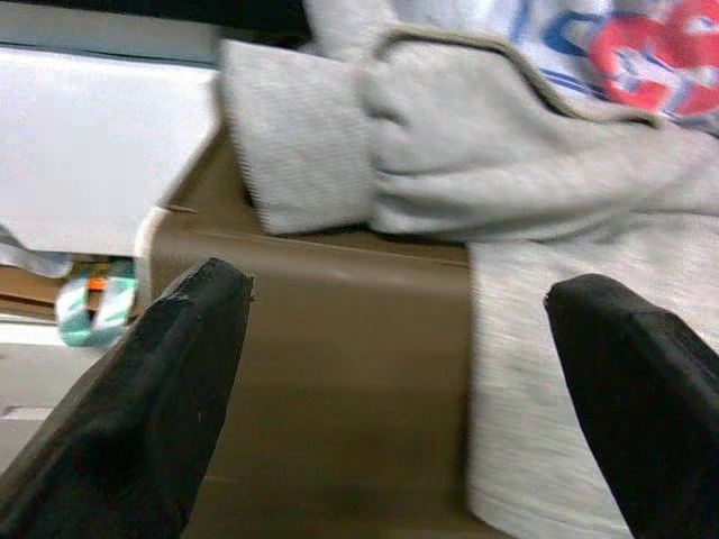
<question>Depth of the spot at pixel (404,521) from the viewer?</question>
<answer>About 201 mm.</answer>
<question>Say the depth of the spot at pixel (534,273).</question>
<answer>About 162 mm.</answer>
<question>Could you estimate how far the spot at pixel (24,48) is from the camera?</question>
<answer>About 258 mm.</answer>
<question>depth of the spot at pixel (209,434)</question>
<answer>About 78 mm.</answer>
<question>camera to the spot at pixel (422,67) distance pls</question>
<answer>About 136 mm.</answer>
